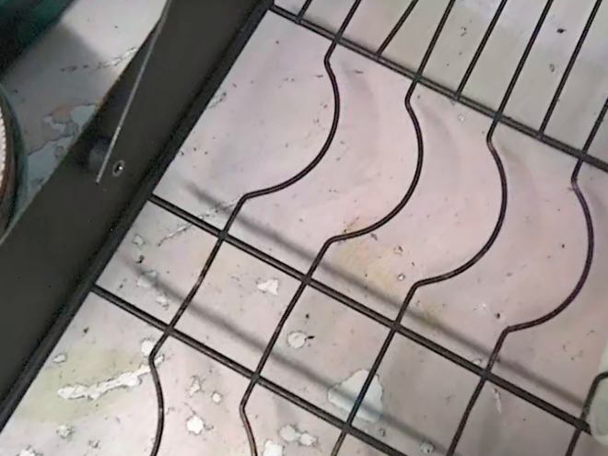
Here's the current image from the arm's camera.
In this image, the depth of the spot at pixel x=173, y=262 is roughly 250 millimeters.
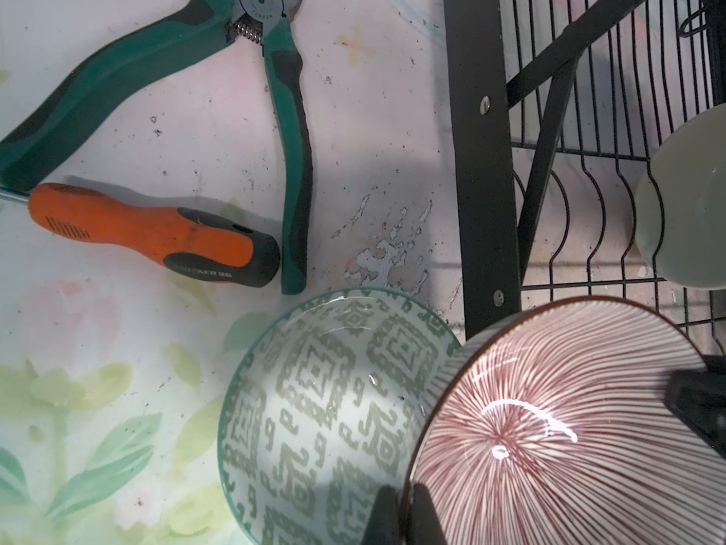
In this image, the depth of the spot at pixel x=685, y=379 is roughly 98 millimeters.
